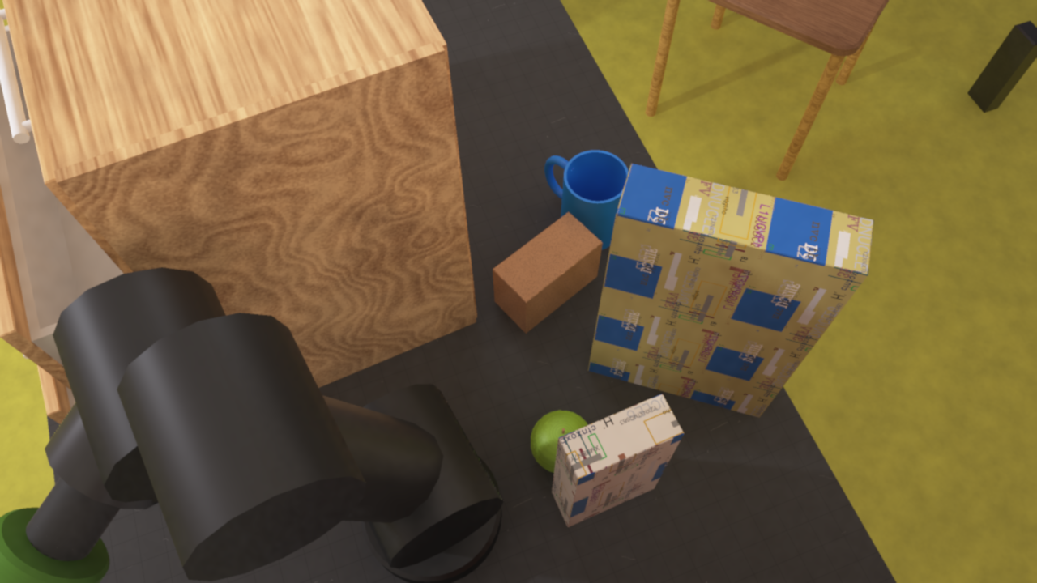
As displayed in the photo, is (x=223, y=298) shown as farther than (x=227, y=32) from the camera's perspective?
Yes

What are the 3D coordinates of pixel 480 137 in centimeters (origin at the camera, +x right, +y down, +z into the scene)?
(-5.0, -20.0, 105.1)

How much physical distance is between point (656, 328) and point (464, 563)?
0.286 meters

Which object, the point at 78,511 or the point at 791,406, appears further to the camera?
the point at 791,406

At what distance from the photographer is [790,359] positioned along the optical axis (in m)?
0.737

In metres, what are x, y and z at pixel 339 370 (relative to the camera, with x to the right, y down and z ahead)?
(-0.193, 0.085, 0.876)

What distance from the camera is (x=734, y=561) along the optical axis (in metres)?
0.799

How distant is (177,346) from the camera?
0.449 m

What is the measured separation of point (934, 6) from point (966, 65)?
23.1 centimetres

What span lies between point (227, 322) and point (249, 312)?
10.09 inches

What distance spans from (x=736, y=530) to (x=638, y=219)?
37.5 centimetres

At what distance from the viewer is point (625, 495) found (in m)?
0.797

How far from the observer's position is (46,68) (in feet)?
1.797

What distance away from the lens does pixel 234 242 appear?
624mm

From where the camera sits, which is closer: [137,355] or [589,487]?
[137,355]

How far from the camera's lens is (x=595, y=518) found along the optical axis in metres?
0.820

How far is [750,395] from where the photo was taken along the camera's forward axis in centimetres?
82.8

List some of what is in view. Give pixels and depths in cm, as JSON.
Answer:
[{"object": "box", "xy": [720, 287], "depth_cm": 66.8}]
